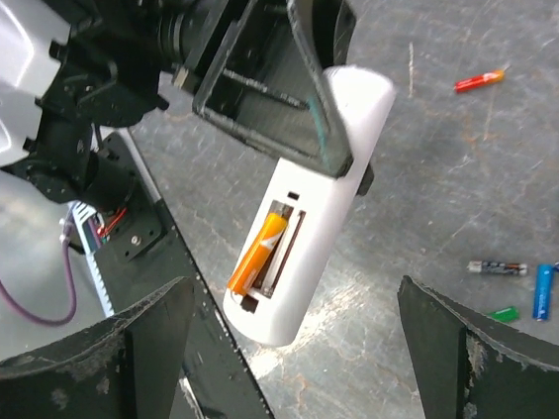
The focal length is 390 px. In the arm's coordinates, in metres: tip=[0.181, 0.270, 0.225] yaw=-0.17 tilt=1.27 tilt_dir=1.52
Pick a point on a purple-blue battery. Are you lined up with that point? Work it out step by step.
Purple-blue battery: pixel (544, 270)
Going straight down, the gripper lands at: (384, 338)
Error right in the image ≈ 0.130 m
Error up in the image ≈ 0.043 m
Image right, in the arm's axes = (cos(yaw), sin(yaw)) = (cos(-0.17), sin(-0.17)) = (0.986, -0.169)
Image up, in the arm's axes = (-sin(yaw), cos(yaw)) = (0.169, 0.986)
Move = error right × image right + error up × image up = 0.130 × (0.986, -0.169) + 0.043 × (0.169, 0.986) = (0.135, 0.020) m
Goal = tip + move = (0.181, 0.270) + (0.135, 0.020) = (0.316, 0.290) m
Length of the move = √(0.135² + 0.020²) = 0.136 m
Lined up (within 0.02 m)? 0.136 ≥ 0.02, so no
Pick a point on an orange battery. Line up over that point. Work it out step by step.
Orange battery: pixel (274, 227)
Going straight down, the gripper lands at: (384, 338)
Error right in the image ≈ -0.018 m
Error up in the image ≈ 0.034 m
Image right, in the arm's axes = (cos(yaw), sin(yaw)) = (cos(-0.17), sin(-0.17)) = (0.986, -0.169)
Image up, in the arm's axes = (-sin(yaw), cos(yaw)) = (0.169, 0.986)
Move = error right × image right + error up × image up = -0.018 × (0.986, -0.169) + 0.034 × (0.169, 0.986) = (-0.012, 0.037) m
Goal = tip + move = (0.181, 0.270) + (-0.012, 0.037) = (0.169, 0.307) m
Length of the move = √((-0.012)² + 0.037²) = 0.039 m
Lined up before moving (within 0.02 m)? 0.039 ≥ 0.02, so no
